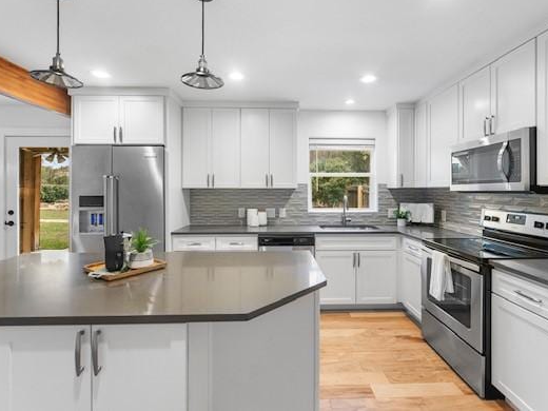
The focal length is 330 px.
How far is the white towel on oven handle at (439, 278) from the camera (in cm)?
257.8
